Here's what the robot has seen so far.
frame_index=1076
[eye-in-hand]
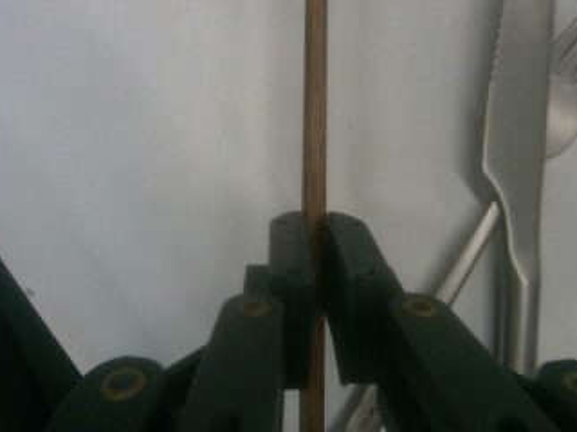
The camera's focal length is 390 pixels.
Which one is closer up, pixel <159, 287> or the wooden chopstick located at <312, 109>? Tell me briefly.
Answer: The wooden chopstick located at <312, 109>, I think.
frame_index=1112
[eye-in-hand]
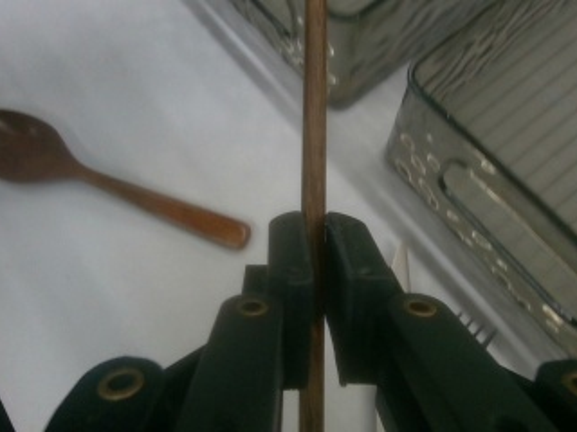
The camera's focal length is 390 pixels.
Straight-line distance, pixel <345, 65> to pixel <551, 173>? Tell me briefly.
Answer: Best guess: 12.3 centimeters.
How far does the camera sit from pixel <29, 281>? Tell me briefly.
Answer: Roughly 21.6 centimeters.
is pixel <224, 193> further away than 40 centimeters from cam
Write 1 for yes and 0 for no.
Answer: 0
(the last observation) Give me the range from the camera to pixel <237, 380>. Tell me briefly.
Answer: Somewhere near 5.1 centimeters.
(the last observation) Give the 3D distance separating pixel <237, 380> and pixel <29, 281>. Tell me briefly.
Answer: Roughly 21.6 centimeters.
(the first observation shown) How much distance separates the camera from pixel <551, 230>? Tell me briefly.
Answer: Roughly 12.9 centimeters.
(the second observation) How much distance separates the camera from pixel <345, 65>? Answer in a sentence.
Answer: The depth is 18.1 centimeters.
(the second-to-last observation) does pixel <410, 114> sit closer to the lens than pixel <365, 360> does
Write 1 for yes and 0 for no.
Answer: 0
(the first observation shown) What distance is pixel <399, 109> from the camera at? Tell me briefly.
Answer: About 12.9 centimeters from the camera.
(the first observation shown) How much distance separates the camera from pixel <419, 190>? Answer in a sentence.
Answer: That's 13.0 centimeters.
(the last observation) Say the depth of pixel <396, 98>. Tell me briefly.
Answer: Estimated at 22.5 centimeters.
